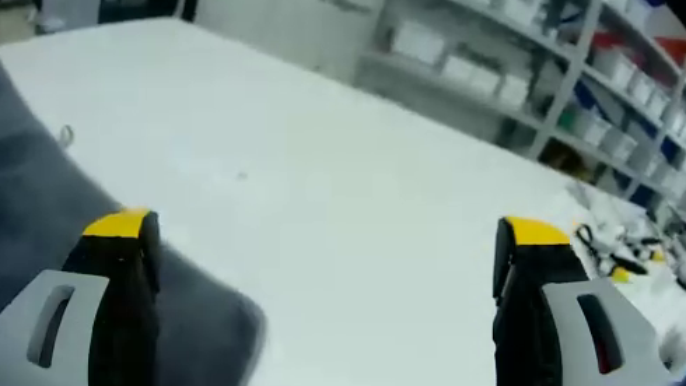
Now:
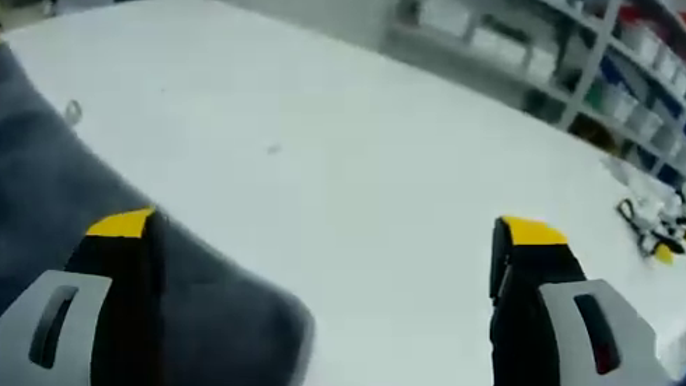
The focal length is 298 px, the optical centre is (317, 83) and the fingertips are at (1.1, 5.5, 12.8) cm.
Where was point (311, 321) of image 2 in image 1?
[267, 325]
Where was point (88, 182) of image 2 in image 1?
[81, 199]
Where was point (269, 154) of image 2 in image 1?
[237, 181]
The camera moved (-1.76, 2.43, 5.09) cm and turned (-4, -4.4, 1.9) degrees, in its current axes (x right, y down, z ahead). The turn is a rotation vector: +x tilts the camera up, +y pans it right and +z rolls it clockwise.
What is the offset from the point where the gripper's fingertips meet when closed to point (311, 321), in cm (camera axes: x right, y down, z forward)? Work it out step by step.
Match in image 1: (267, 325)
Lens distortion: too large to triangulate
Estimated depth ≈ 17.1 cm
Right of the camera ≈ -0.4 cm
Down from the camera ≈ 17.9 cm
From the fingertips = (right, down, depth) - fingertips = (-0.4, 17.9, 17.1) - (1.1, 5.5, 12.8) = (-1.5, 12.4, 4.3) cm
Between the fingers? no
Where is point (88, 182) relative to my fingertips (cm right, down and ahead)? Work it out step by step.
Match in image 1: (81, 199)
Lens distortion: too large to triangulate
Estimated depth ≈ 21.5 cm
Right of the camera ≈ -22.3 cm
Down from the camera ≈ 9.7 cm
From the fingertips = (right, down, depth) - fingertips = (-22.3, 9.7, 21.5) - (1.1, 5.5, 12.8) = (-23.4, 4.2, 8.7) cm
Between the fingers? no
